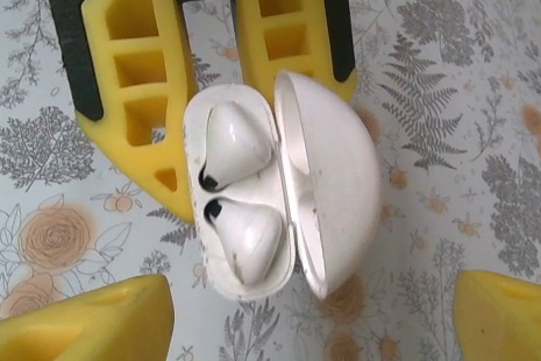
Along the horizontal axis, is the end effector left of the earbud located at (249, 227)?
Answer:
no
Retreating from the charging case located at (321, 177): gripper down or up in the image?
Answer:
down
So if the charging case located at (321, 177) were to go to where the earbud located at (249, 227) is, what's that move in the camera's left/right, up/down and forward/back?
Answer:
1.4 centimeters to the left; 1.1 centimeters down; 0.6 centimeters forward
